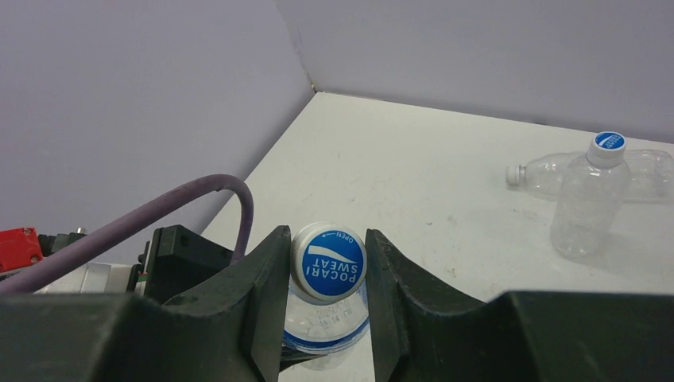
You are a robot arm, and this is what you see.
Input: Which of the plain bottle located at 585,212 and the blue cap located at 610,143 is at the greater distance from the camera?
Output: The plain bottle is more distant.
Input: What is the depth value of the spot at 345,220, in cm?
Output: 66.5 centimetres or so.
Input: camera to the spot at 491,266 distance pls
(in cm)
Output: The spot at 491,266 sits about 52.7 centimetres away.
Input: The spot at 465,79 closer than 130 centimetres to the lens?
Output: yes
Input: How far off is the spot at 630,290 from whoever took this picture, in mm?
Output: I'd estimate 450 millimetres.
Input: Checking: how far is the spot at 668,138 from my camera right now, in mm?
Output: It's roughly 562 millimetres from the lens.
